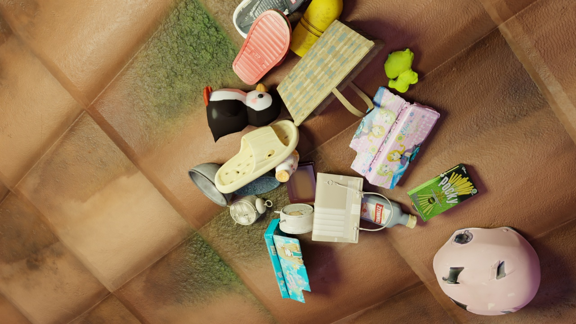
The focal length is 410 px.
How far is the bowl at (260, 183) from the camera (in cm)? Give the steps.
Opposite edges: (235, 194), (273, 173)
True size ≈ 11.9 cm
Size in the image = √((273 − 235)² + (194 − 173)²) = 43 px
Distance = focal length × true size / size in the image = 410 × 11.9 / 43 = 113.5 cm
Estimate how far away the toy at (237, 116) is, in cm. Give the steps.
Opposite edges: (206, 110), (281, 110)
True size ≈ 18.8 cm
Size in the image = 281 − 206 = 75 px
Distance = focal length × true size / size in the image = 410 × 18.8 / 75 = 102.8 cm
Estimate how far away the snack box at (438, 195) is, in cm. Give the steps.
Opposite edges: (413, 208), (470, 177)
True size ≈ 16.1 cm
Size in the image = √((470 − 413)² + (208 − 177)²) = 65 px
Distance = focal length × true size / size in the image = 410 × 16.1 / 65 = 101.6 cm
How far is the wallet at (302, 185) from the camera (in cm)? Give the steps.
Opposite edges: (301, 162), (302, 203)
True size ≈ 11.2 cm
Size in the image = √((302 − 301)² + (203 − 162)²) = 41 px
Distance = focal length × true size / size in the image = 410 × 11.2 / 41 = 112.0 cm
